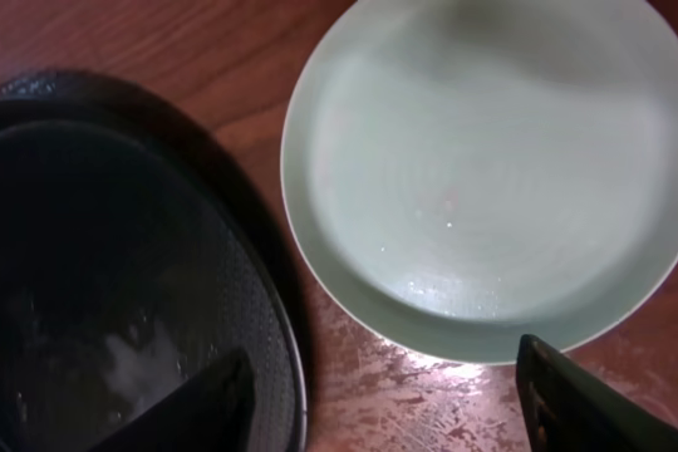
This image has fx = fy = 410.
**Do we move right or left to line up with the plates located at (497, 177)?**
right

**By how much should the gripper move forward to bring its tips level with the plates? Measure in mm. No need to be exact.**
124

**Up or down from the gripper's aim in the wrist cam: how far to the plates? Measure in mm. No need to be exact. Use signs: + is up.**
8

